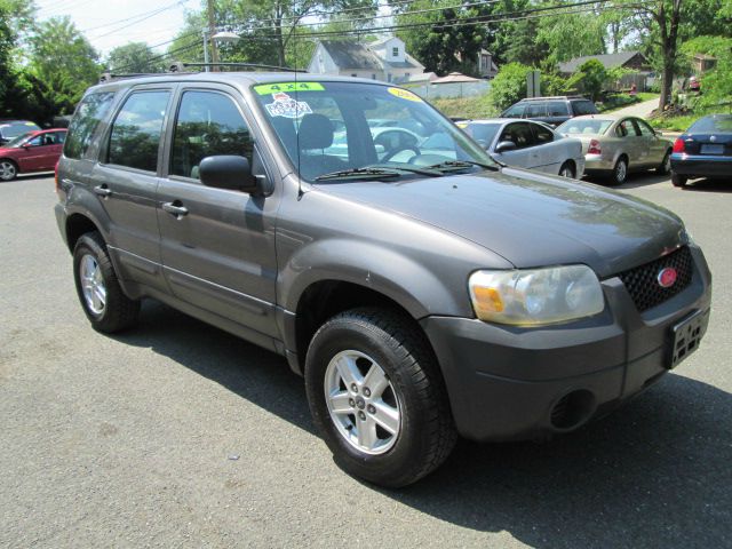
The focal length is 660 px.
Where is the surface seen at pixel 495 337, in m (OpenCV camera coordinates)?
(0.48, 0.24, 2.45)

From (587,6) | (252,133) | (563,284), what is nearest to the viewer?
(563,284)

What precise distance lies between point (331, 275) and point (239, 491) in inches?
42.6

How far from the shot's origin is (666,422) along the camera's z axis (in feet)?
11.5

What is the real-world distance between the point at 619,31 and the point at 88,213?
1281 inches

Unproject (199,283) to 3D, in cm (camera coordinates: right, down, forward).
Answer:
(-98, 5, 384)

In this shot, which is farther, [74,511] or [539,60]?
[539,60]

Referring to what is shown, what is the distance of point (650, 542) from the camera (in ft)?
8.42

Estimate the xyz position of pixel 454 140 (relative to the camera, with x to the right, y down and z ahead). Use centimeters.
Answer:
(57, -86, 420)

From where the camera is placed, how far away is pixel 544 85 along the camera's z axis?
44.2 metres

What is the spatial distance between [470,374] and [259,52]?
69.6m

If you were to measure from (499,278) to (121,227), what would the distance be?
9.81 ft

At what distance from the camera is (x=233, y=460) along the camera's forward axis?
3.28 m

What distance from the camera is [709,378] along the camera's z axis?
4023mm

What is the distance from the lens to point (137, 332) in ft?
17.1

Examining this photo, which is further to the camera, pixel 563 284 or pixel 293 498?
pixel 293 498

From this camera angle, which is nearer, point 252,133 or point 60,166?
point 252,133

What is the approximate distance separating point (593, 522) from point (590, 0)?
32.9 metres

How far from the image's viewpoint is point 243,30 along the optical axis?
61406mm

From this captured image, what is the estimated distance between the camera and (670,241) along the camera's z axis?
3.05 meters

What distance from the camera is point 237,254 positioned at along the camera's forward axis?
11.5 ft

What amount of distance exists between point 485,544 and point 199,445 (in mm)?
1589

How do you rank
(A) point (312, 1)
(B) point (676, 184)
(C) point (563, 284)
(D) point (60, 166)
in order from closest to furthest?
(C) point (563, 284)
(D) point (60, 166)
(B) point (676, 184)
(A) point (312, 1)
